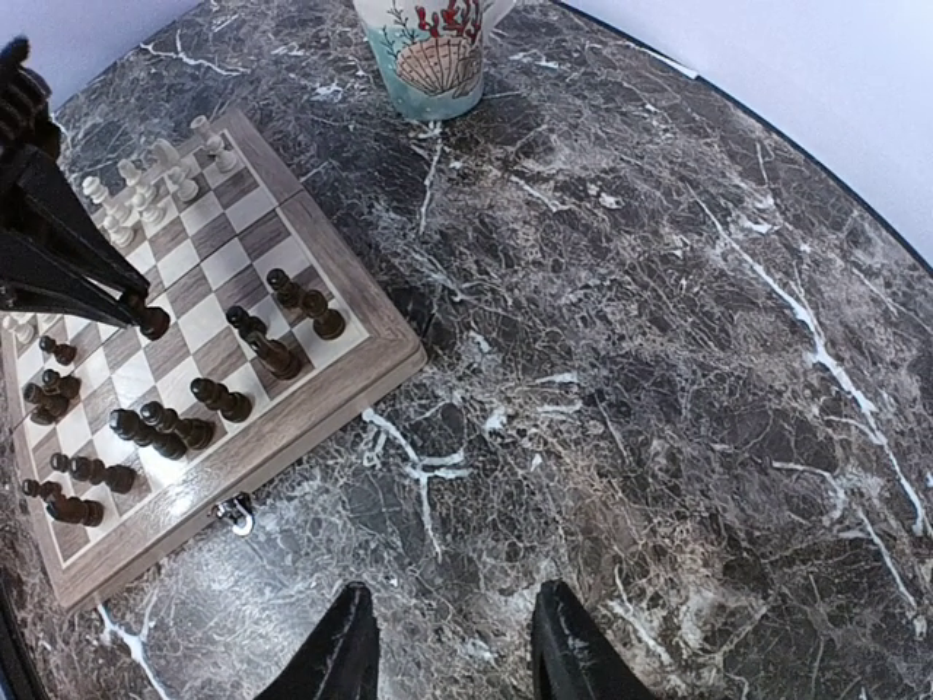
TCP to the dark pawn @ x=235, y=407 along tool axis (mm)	147
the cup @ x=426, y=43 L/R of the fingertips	left
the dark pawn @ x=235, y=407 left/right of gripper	left
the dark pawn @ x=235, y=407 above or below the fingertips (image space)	above
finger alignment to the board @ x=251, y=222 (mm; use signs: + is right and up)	(-135, 32)
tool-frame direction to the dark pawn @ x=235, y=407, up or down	down
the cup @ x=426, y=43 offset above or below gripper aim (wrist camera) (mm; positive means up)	146
